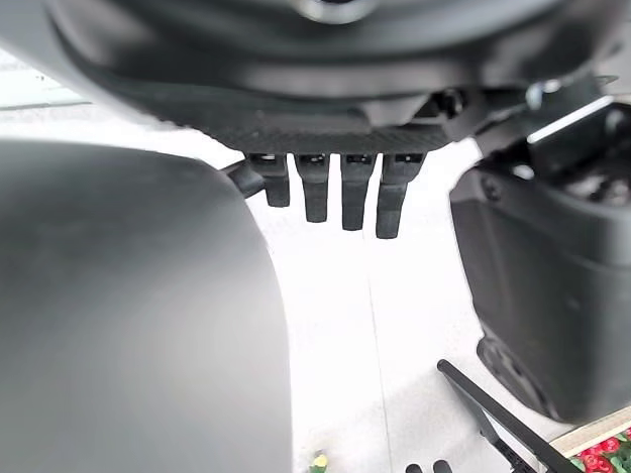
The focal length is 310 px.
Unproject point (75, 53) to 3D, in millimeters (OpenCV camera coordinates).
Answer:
(-39, -29, 53)

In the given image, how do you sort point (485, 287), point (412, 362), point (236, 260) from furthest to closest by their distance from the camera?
point (412, 362), point (236, 260), point (485, 287)

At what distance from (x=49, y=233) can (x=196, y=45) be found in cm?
5.4

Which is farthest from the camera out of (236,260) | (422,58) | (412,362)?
(412,362)

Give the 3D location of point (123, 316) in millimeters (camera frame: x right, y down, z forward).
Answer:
(-42, 18, 70)

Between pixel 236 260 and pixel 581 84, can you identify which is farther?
pixel 236 260

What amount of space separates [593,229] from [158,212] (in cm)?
9.4

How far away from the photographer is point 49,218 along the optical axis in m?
0.072

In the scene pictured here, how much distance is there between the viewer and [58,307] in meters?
0.065

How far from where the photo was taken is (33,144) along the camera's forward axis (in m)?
0.080

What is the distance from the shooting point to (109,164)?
85 mm

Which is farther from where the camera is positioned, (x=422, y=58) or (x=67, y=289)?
(x=67, y=289)

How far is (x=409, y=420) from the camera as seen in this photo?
1.063 meters

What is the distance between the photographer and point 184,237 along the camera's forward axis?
0.087 m

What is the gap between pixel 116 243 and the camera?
76 mm

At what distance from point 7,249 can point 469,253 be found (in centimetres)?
9.7

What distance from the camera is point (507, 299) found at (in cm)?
6.3

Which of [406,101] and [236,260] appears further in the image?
[236,260]

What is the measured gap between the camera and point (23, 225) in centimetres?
6.9

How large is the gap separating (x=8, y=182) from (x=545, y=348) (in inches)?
4.75

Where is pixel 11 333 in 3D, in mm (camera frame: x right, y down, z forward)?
(-56, 18, 59)

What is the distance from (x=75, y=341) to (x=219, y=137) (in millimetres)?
52

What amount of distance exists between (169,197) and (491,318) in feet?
0.296
